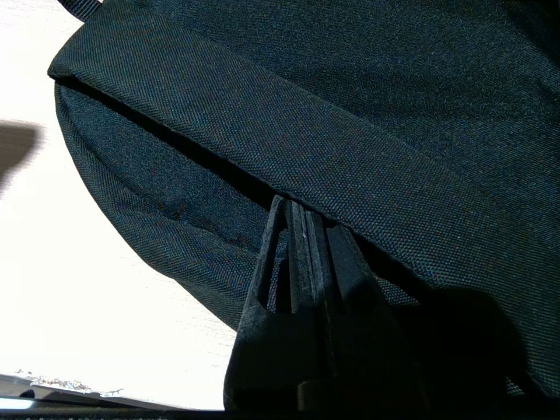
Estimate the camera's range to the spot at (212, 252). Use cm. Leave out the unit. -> 14.0
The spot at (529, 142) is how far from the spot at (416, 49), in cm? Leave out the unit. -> 6.2
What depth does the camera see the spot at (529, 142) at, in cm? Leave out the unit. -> 15.1
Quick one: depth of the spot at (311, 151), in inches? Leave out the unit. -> 4.3
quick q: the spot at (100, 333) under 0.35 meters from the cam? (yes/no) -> yes
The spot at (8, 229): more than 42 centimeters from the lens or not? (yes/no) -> no
